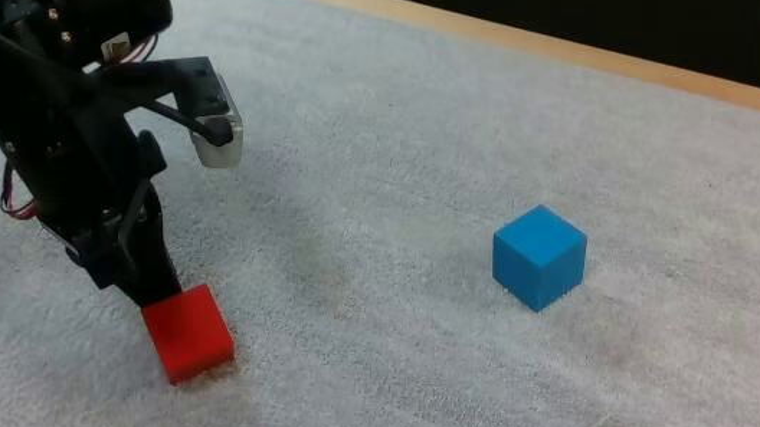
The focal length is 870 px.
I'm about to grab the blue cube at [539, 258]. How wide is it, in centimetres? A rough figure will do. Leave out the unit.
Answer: 6
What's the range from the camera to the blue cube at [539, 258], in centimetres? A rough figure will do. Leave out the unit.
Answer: 51
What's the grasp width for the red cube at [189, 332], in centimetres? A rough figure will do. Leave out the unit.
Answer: 4
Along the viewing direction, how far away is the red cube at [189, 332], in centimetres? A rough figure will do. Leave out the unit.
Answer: 51
